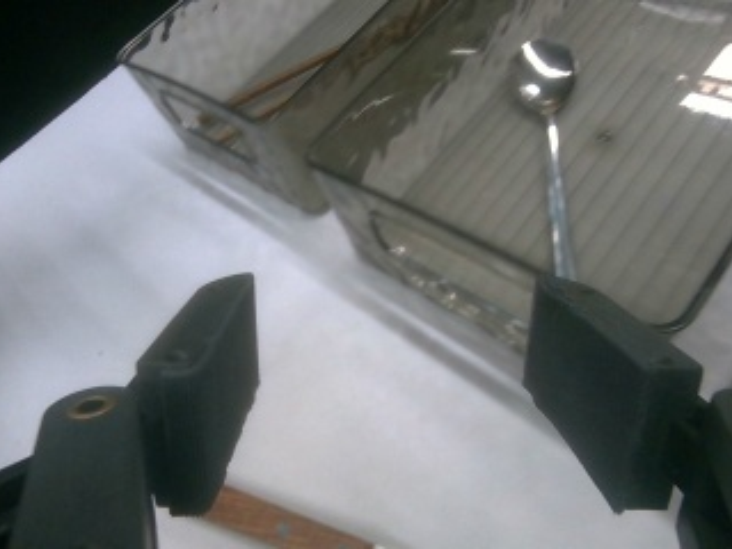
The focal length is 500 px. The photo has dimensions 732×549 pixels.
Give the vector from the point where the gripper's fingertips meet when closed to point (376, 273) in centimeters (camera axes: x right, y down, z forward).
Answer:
(0.1, -0.7, 15.3)

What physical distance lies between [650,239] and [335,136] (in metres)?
0.153

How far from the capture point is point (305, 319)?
26.2cm

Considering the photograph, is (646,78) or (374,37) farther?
(646,78)

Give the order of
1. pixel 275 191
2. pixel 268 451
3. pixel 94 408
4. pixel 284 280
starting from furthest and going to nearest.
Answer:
pixel 275 191
pixel 284 280
pixel 268 451
pixel 94 408

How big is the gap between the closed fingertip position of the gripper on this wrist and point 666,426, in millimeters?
58

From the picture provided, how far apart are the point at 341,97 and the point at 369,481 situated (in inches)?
7.28

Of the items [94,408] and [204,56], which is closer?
[94,408]

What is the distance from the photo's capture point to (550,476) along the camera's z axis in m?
0.196

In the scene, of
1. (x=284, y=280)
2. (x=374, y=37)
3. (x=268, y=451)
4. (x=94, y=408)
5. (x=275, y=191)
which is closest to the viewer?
(x=94, y=408)

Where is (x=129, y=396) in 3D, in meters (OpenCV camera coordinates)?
(-0.033, 0.017, 0.067)

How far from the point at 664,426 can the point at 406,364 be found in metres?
0.167

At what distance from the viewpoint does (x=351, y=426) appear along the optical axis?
0.226m

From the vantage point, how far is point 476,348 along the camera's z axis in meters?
0.230

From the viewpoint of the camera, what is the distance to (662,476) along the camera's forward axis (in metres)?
0.073

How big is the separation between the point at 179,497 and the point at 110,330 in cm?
25.5

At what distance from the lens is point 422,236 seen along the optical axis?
8.07 inches

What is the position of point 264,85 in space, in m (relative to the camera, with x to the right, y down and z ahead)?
(-0.077, -0.142, 0.369)

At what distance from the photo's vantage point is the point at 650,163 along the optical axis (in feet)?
0.839

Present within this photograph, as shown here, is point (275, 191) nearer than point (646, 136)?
No

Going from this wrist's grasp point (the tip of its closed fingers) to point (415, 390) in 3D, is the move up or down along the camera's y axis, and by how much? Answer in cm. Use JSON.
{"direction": "down", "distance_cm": 4.6}

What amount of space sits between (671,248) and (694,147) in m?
0.063

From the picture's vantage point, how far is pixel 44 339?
30.1cm

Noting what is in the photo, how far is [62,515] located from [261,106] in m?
0.349

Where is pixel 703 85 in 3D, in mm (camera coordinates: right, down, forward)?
(181, -101, 272)

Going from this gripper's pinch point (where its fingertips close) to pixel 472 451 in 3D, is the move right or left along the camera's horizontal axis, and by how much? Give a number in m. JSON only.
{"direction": "right", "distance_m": 0.039}

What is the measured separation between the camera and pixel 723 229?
228 mm
